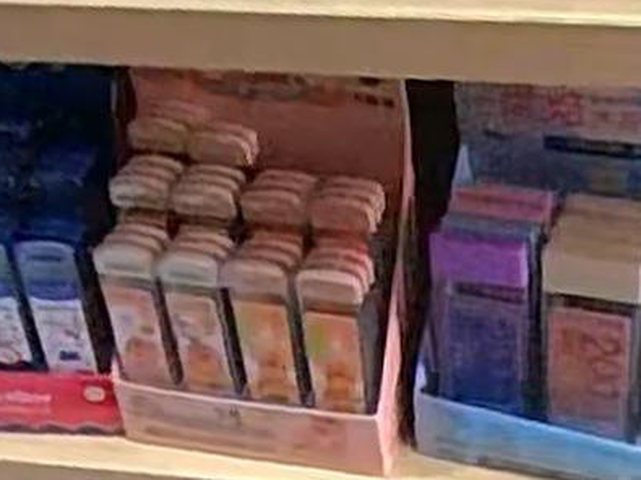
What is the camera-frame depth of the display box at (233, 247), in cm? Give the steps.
Edge pixels: (255, 74), (255, 460)
Real span parallel to the image plane ≈ 18.4 cm
Span in the image = 460 − 74 = 386 px
Focal length ≈ 1290 px
Distance = focal length × real span / span in the image = 1290 × 18.4 / 386 = 61.5 cm
